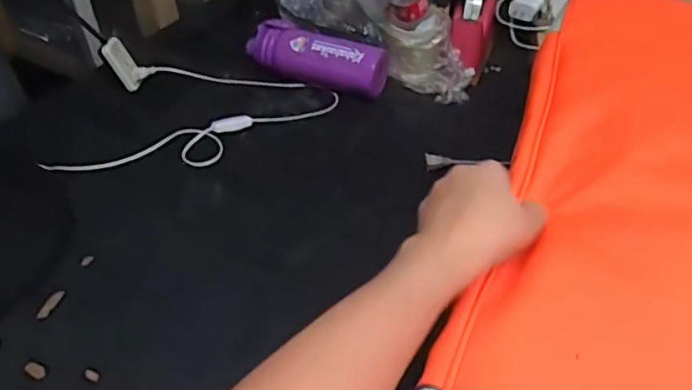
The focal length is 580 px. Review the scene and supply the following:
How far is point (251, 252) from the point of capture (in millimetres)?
692

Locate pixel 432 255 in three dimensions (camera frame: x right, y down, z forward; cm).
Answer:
(5.1, 3.6, 34.3)

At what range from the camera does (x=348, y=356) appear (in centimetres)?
29.8

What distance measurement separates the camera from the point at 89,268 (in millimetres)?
681

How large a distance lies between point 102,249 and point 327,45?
44.0 centimetres

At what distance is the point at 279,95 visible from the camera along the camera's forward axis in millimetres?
932

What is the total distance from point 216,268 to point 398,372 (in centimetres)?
39.3

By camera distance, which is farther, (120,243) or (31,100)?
(31,100)

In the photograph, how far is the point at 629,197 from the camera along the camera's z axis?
412mm

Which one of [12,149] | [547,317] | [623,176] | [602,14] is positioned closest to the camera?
[547,317]

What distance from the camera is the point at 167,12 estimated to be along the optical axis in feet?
4.12

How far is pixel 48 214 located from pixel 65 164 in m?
0.09

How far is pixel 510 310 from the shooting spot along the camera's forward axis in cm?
35.5

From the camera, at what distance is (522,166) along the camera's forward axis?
469 millimetres

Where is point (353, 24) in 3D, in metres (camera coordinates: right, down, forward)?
(0.013, -0.284, 0.968)

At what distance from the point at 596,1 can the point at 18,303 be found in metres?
0.71

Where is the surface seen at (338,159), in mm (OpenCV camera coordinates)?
(-10, -50, 824)

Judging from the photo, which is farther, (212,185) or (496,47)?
(496,47)

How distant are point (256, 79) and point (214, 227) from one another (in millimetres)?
345

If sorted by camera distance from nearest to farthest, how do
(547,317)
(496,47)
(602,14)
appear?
1. (547,317)
2. (602,14)
3. (496,47)

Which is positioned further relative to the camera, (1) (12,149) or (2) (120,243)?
(1) (12,149)

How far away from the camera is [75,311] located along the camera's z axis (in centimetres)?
63.8

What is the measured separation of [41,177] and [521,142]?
59.4 cm
